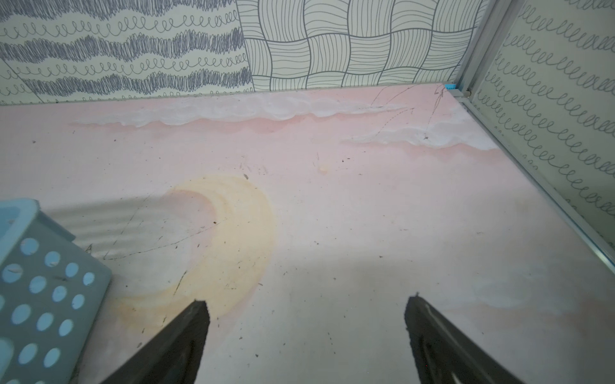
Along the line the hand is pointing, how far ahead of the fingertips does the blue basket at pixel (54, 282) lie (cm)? 3.0 cm
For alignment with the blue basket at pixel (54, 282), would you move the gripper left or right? Left
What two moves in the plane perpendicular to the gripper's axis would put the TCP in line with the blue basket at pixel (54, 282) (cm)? Left by 15.5 cm; down by 2.0 cm
